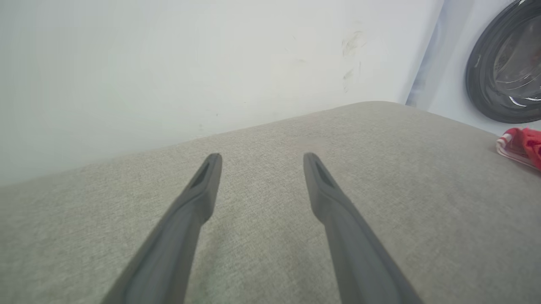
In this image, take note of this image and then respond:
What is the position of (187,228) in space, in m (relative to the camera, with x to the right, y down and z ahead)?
(-0.027, 0.029, 0.068)

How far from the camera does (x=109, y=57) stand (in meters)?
0.323

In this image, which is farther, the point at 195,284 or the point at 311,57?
the point at 311,57

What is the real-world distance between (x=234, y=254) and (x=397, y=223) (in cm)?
13.0

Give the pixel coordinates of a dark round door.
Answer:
[503, 71]

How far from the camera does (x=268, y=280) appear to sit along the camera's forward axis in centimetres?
12.3

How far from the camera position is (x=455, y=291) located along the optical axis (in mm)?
120

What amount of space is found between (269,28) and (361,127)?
293mm

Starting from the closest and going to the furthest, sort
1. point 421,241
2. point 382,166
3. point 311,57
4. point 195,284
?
point 195,284
point 421,241
point 382,166
point 311,57

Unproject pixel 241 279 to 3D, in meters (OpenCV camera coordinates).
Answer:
(-0.017, 0.083, 0.123)

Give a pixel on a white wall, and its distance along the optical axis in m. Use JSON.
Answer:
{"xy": [169, 63], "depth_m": 0.373}

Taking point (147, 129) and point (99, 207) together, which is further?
point (147, 129)

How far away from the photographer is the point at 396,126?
35.1 centimetres

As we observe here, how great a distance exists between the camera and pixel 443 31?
2.560ft

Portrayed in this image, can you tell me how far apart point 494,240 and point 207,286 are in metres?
0.218

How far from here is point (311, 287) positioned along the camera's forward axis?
0.397 feet

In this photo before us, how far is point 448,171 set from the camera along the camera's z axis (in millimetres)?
234

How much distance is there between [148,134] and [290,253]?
0.376 m

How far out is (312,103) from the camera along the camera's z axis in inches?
24.45
